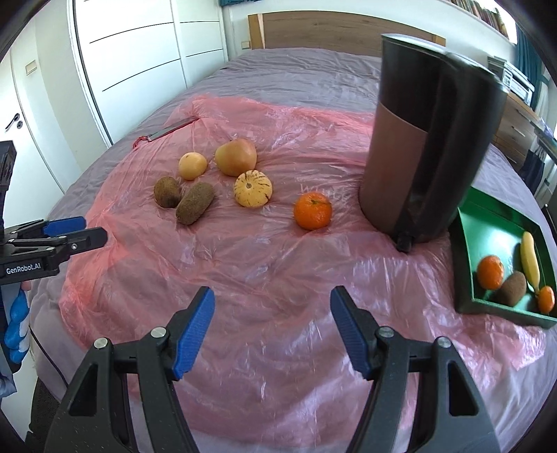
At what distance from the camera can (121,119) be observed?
77.3cm

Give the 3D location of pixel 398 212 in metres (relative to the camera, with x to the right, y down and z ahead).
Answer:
(0.151, -0.024, 0.223)

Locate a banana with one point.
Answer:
(530,261)

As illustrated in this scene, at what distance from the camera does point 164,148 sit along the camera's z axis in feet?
1.351

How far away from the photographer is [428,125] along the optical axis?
13.0 cm

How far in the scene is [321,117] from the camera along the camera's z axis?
409 mm

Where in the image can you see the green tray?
[467, 244]

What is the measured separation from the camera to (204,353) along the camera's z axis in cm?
16.2

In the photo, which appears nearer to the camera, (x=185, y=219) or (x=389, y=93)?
(x=389, y=93)

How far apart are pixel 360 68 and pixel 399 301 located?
4.172ft

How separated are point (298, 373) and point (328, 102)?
0.631 metres

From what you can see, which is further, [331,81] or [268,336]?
[331,81]

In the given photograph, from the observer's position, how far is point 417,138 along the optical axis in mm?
147

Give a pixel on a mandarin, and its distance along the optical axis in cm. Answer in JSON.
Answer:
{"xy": [312, 211], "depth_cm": 24.9}

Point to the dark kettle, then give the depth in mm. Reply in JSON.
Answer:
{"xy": [425, 139], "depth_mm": 141}

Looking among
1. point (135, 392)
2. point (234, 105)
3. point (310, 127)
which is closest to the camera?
point (135, 392)

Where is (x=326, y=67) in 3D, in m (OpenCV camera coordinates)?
(0.306, -0.934, 0.918)

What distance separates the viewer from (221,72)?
0.982 metres

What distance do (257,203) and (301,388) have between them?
221 millimetres

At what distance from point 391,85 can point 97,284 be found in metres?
0.405

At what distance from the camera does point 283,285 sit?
207 millimetres

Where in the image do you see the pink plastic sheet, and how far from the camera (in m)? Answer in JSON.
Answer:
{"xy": [265, 279], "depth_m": 0.215}
